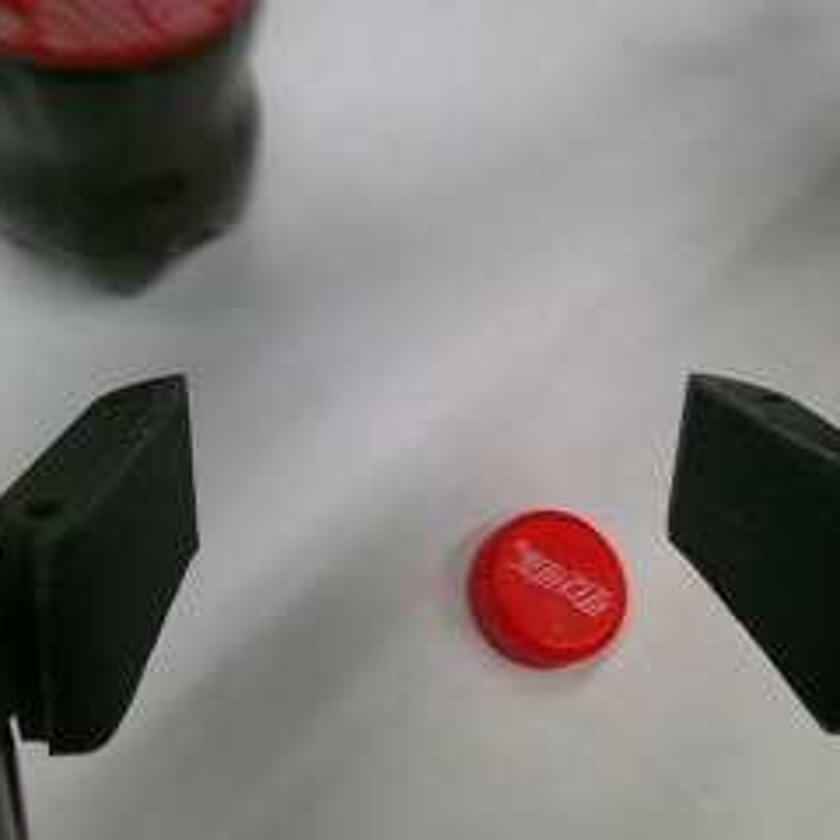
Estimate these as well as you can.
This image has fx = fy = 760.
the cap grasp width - 3.1 centimetres.
